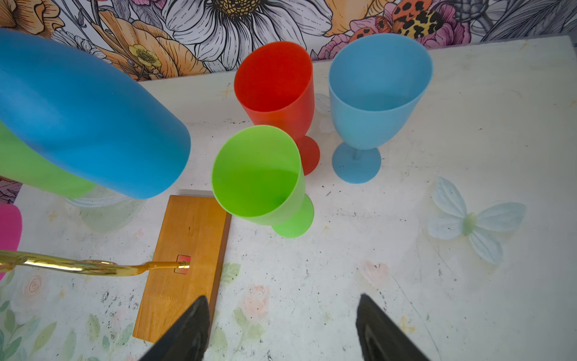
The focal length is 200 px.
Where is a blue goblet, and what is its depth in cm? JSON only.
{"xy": [381, 69], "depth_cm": 21.2}
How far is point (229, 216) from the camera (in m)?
0.340
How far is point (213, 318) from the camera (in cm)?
30.9
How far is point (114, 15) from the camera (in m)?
0.394
